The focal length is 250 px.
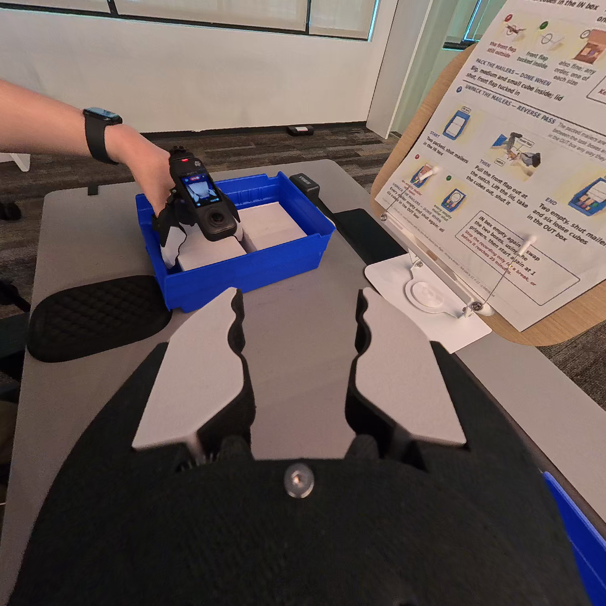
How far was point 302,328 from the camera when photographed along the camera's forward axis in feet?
1.414

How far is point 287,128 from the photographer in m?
2.784

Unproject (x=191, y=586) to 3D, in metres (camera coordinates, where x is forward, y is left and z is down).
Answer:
(0.038, 0.017, 0.043)

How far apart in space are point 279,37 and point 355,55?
2.808 feet

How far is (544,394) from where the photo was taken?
407 millimetres

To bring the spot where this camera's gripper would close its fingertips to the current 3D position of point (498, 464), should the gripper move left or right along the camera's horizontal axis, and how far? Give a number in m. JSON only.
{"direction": "right", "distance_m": 0.045}

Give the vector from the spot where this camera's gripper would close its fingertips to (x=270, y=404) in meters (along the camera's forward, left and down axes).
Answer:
(0.206, 0.044, 0.147)

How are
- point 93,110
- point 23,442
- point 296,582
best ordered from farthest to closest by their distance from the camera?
point 93,110 > point 23,442 > point 296,582

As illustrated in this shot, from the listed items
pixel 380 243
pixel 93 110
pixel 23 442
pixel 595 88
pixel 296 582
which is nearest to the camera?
pixel 296 582

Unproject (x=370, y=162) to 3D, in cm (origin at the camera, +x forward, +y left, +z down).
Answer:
(260.3, -69.3, -144.3)

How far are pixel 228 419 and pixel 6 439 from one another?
481mm

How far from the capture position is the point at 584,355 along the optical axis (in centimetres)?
136.2

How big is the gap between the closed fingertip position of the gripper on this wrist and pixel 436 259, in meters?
0.298

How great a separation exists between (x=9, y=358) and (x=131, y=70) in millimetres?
2585

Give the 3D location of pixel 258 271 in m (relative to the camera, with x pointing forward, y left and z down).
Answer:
(0.424, 0.074, -0.052)

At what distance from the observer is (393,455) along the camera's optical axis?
6.7cm

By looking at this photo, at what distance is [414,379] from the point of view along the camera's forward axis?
0.076m

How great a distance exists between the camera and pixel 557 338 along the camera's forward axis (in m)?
0.273

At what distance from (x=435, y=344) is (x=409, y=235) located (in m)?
0.332

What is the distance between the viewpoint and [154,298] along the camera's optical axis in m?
0.413

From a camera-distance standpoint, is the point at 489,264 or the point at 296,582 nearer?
the point at 296,582

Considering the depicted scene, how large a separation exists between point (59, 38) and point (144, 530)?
298.5 centimetres

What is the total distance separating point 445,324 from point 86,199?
80.6cm

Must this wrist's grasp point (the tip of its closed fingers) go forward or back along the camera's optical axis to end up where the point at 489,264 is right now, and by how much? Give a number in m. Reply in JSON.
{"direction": "forward", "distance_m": 0.167}

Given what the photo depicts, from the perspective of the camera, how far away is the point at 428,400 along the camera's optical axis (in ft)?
0.231

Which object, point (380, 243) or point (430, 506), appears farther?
point (380, 243)
